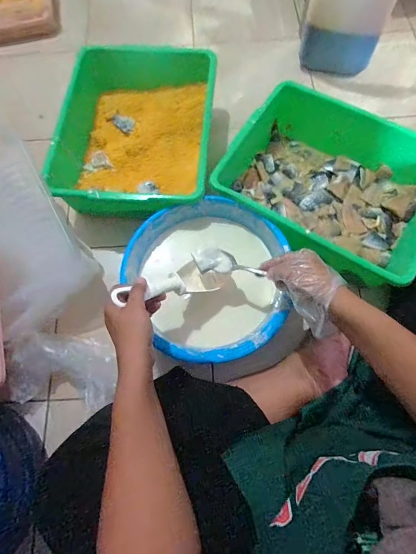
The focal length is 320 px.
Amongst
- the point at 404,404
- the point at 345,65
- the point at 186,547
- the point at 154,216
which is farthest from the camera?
the point at 345,65

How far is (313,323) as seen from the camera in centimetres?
42.2

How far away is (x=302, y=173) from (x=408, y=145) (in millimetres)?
199

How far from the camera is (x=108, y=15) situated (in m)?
0.92

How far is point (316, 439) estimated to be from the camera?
43.6 centimetres

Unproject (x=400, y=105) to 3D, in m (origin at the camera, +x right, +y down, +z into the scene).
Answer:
(0.481, -0.429, 0.791)

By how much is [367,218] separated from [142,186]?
47.6 centimetres

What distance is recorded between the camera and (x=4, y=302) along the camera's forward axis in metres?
0.52

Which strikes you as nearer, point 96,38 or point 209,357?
point 209,357

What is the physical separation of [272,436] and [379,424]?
144 mm

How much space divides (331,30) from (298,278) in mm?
692

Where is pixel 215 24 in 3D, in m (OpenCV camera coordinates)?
(0.022, -0.732, 0.919)

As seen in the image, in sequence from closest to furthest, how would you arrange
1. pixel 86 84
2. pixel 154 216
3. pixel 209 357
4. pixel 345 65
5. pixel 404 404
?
pixel 404 404 < pixel 209 357 < pixel 154 216 < pixel 86 84 < pixel 345 65

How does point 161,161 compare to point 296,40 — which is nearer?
point 161,161

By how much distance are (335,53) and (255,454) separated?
0.91m

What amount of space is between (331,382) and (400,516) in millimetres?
307

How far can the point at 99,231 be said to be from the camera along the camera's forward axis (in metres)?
0.71

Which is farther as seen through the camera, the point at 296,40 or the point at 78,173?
the point at 296,40

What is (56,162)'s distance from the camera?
624 millimetres

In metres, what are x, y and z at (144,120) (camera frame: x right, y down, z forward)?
(-0.150, -0.369, 0.748)

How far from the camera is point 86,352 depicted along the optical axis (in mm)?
531

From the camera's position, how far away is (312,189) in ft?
2.25

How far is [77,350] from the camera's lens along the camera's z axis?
1.724 feet
